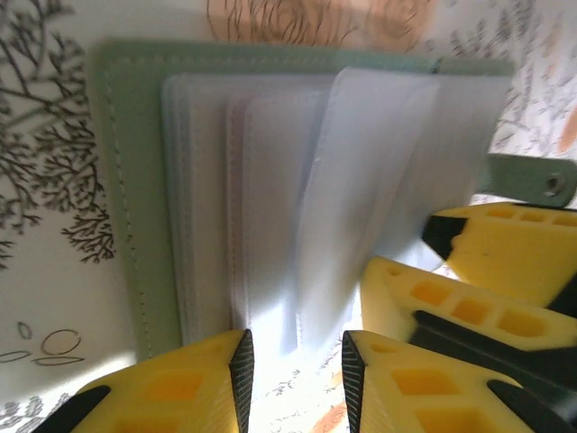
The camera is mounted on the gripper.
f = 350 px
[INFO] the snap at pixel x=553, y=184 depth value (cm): 15
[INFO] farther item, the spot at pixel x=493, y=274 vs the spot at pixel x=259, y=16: spot at pixel x=493, y=274
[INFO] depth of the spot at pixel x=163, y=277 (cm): 9
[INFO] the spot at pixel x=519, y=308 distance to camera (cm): 9
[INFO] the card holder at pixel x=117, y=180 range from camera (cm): 7
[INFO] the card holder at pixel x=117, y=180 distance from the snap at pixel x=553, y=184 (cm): 16
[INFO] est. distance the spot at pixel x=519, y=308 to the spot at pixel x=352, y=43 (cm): 8
